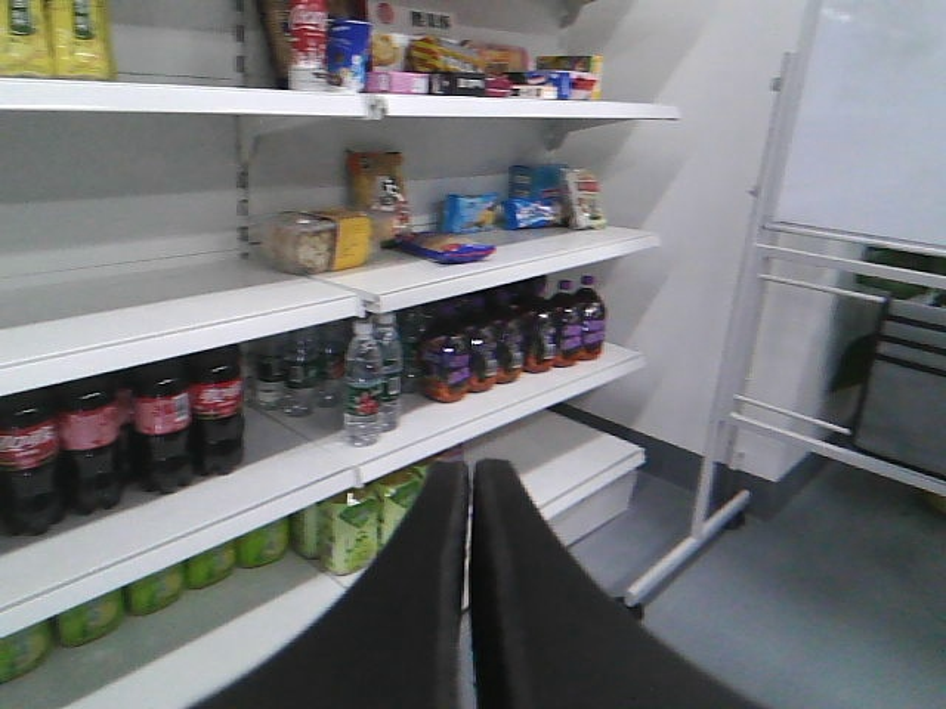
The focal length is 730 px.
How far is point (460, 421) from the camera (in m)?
1.405
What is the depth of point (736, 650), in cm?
147.5
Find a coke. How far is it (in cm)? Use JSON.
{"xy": [215, 392], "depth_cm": 111.6}
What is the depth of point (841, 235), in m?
1.332
